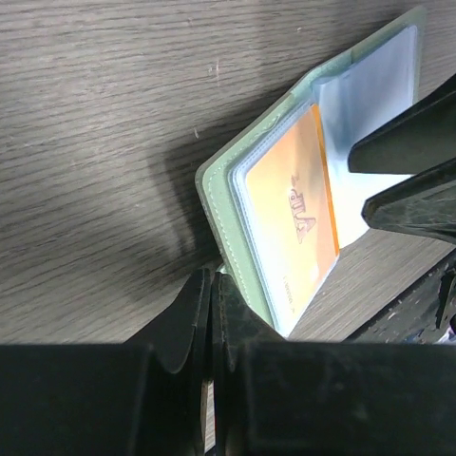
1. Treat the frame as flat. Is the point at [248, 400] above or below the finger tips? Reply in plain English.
In the frame, the point at [248, 400] is below the finger tips.
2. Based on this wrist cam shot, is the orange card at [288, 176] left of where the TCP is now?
no
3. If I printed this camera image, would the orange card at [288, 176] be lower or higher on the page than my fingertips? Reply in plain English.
The orange card at [288, 176] is higher in the camera image.
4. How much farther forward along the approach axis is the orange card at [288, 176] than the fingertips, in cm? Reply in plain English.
The orange card at [288, 176] lies ahead of the gripper tips, along the gripper axis, by 3.8 cm.
